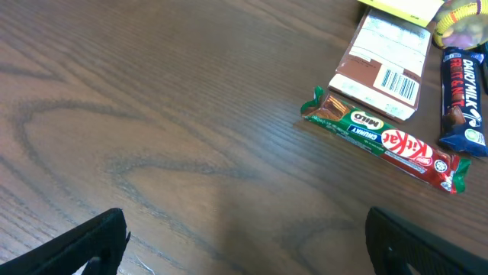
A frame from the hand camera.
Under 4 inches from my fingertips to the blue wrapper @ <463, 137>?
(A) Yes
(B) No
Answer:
B
